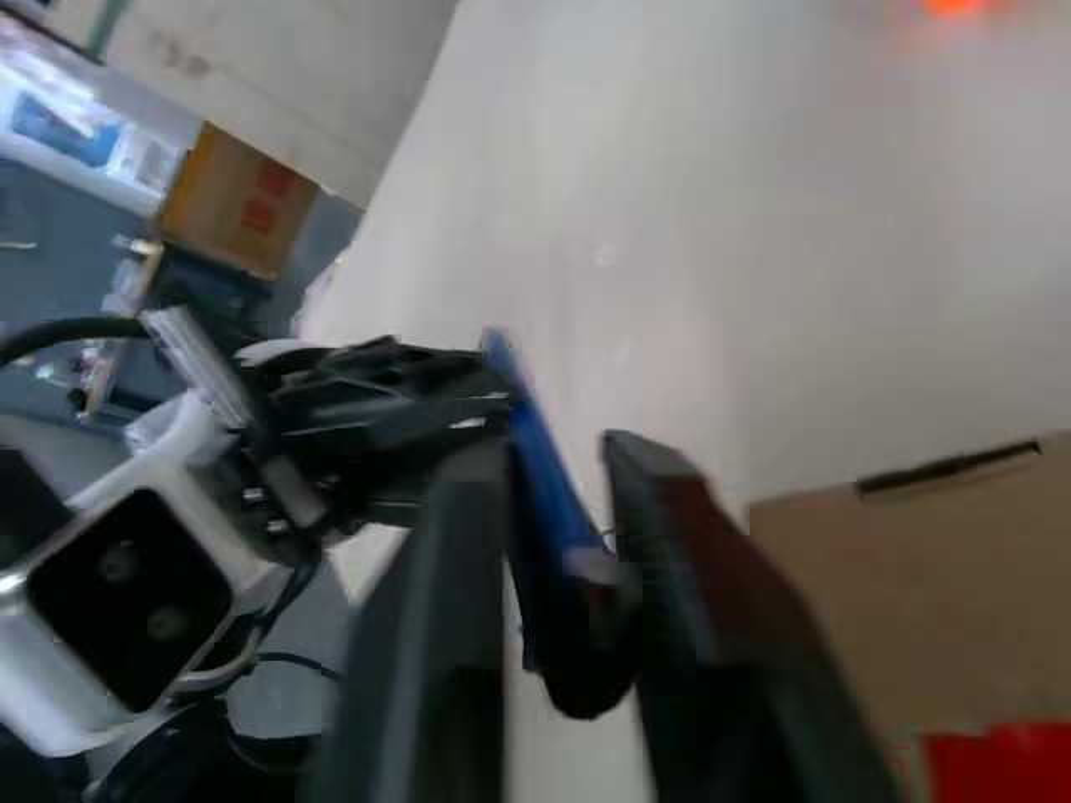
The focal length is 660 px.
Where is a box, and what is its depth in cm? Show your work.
Position in the image: (931, 569)
Opposite edges: (907, 470), (964, 730)
Apparent size = sqrt((964 - 907)**2 + (730 - 470)**2) = 266 px
Actual size ~ 4.7 cm
Distance from the camera = focal length * actual size / apparent size = 660 * 4.7 / 266 = 11.7 cm
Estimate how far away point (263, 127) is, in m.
0.904
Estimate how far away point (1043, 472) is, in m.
0.112
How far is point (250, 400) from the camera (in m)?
0.159
